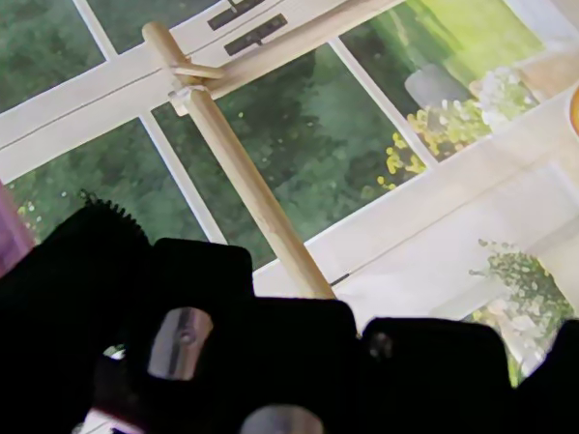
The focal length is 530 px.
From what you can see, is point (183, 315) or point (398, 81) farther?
point (398, 81)

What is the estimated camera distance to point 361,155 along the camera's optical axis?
0.542 meters

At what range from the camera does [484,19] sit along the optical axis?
0.593m

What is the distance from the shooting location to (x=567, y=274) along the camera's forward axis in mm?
510

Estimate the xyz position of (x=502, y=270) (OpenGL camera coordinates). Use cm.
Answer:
(19.8, -5.1, -50.8)

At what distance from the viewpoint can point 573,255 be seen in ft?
1.694

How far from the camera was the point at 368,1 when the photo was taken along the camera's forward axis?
32.8cm

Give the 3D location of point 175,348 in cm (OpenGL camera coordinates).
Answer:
(-1.7, -1.9, -7.5)

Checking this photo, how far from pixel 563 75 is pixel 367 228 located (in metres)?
0.264

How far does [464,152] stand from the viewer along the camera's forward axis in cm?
54.4

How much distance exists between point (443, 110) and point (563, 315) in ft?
0.751

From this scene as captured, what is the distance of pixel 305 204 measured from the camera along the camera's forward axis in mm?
526

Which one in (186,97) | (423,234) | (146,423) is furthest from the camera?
(423,234)

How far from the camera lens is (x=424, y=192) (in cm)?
53.1

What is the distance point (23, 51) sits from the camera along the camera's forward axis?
0.593 m

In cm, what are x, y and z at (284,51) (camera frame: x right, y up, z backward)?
(-0.4, 9.9, -32.3)

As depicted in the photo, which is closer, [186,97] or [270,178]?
[186,97]

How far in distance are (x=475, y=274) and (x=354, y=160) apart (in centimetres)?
15.9

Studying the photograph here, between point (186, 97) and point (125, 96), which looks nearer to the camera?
point (186, 97)

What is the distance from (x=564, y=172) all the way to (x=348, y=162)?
0.694 feet

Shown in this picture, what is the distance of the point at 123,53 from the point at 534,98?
0.439 metres

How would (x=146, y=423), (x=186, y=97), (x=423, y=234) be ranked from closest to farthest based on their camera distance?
(x=146, y=423) < (x=186, y=97) < (x=423, y=234)

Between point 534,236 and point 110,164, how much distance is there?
426 mm
